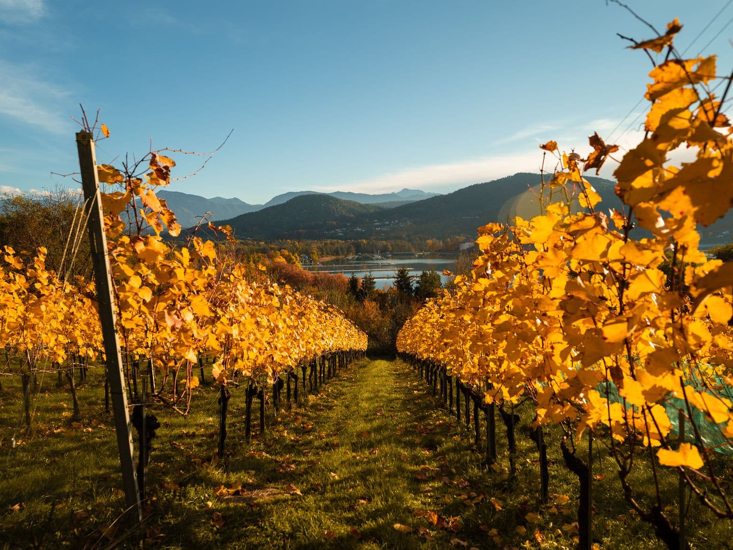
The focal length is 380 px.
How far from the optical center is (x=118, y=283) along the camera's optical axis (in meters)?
3.45

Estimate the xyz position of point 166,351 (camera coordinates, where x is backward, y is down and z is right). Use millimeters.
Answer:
(-3728, 785, -2041)

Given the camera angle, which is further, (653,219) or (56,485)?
(56,485)

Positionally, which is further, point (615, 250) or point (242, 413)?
point (242, 413)

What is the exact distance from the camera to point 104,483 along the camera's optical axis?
430 centimetres

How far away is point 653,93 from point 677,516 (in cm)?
509

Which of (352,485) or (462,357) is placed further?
(462,357)

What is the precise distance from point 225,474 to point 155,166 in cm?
408

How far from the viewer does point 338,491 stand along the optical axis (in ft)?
14.8

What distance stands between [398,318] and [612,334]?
50.8m

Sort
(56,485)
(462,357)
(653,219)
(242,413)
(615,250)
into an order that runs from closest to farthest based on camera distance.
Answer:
(653,219) < (615,250) < (56,485) < (462,357) < (242,413)

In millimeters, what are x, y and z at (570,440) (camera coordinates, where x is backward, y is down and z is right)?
(-3071, 1319, 1613)

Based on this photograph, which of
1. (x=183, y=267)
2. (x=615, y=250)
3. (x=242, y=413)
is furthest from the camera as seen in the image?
(x=242, y=413)

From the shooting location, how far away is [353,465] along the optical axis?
5.38 m

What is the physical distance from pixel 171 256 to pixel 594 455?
21.7 ft

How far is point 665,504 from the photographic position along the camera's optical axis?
4.53m

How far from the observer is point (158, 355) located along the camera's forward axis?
360 centimetres

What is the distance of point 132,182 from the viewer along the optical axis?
2.54 m

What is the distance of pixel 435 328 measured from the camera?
11.2m

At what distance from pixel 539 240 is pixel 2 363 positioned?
17804mm

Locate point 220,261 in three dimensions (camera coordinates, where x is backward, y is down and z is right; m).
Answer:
(-4.72, -0.17, -1.88)

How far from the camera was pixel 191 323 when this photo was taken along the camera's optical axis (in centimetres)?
305

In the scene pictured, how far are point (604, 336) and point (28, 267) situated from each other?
812cm
